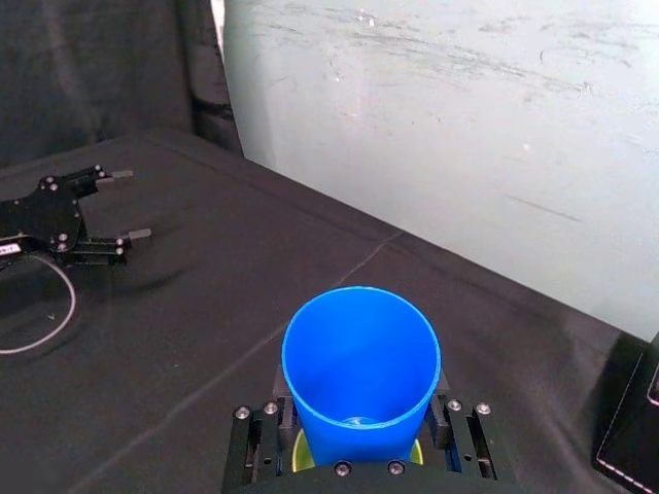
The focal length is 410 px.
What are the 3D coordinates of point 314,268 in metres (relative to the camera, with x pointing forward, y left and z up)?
(0.457, 0.022, -0.016)

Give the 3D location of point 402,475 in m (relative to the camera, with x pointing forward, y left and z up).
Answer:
(0.117, -0.020, -0.065)

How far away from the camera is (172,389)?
1.095 feet

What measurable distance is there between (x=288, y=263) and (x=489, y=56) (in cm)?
43.8

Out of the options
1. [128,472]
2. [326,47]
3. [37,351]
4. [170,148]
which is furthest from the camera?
[326,47]

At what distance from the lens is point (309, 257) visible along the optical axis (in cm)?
47.3

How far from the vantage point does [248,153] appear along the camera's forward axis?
1.180 meters

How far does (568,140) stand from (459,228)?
0.819 ft

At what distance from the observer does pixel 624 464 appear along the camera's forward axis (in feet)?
0.863

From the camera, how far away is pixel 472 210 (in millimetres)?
736

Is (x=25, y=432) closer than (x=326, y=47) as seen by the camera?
Yes

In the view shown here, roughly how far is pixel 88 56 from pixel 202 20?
0.709 ft

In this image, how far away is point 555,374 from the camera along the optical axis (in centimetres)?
34.3

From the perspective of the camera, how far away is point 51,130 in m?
0.689

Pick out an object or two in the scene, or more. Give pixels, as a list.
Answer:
- blue cup (359, 374)

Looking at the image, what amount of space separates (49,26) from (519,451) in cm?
82.8

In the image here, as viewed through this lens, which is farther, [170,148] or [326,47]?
[326,47]

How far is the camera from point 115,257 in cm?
34.4
